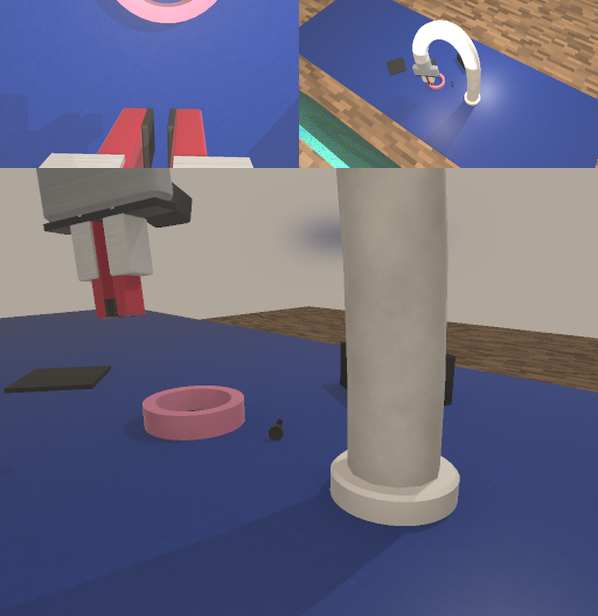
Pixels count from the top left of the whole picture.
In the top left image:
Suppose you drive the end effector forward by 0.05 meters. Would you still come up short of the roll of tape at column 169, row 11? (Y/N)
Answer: Y
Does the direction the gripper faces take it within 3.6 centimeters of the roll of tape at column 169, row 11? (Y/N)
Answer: N
